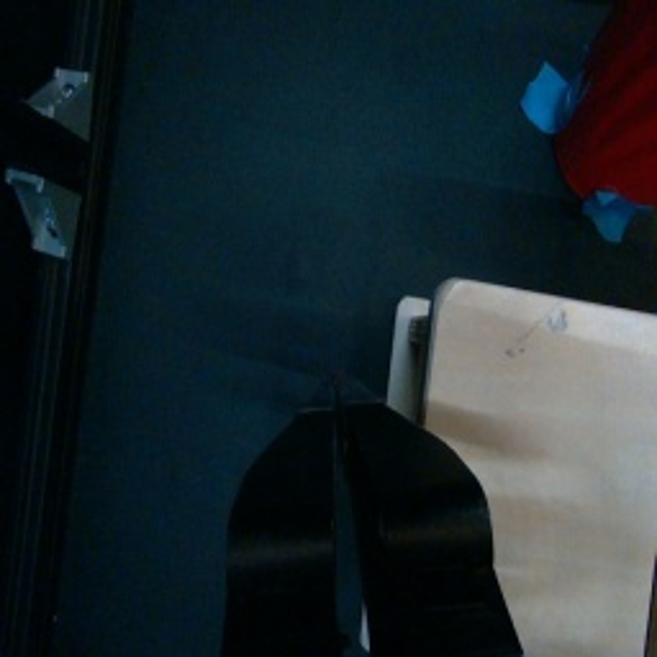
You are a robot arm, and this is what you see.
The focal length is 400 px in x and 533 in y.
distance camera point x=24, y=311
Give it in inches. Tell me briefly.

The depth of point x=24, y=311 is 9.3 in.

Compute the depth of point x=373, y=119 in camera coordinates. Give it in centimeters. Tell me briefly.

Looking through the camera, point x=373, y=119 is about 23.6 cm away.

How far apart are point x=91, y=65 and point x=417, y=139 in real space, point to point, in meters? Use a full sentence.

Measured in 3D, the distance from point x=91, y=65 to point x=417, y=139 is 0.196 m.

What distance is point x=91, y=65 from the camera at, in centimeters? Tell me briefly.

In camera coordinates, point x=91, y=65 has a depth of 23.6 cm.

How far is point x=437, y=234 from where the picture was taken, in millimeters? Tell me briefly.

Point x=437, y=234 lies at roughly 238 mm from the camera.

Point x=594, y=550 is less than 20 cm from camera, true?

yes

